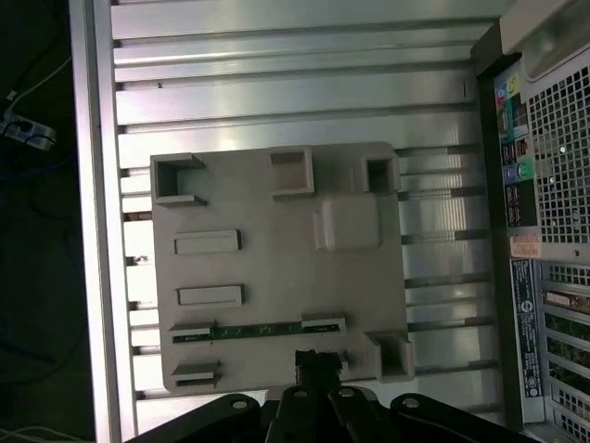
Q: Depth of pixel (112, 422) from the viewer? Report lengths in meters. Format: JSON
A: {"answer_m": 0.319}
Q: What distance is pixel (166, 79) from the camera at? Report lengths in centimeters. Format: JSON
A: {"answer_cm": 33.6}
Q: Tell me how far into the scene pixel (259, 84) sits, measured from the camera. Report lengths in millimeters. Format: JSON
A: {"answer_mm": 336}
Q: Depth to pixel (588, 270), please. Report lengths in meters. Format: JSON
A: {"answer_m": 0.261}
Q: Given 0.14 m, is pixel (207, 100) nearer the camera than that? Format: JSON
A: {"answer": false}
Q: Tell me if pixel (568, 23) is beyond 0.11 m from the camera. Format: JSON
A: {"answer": true}
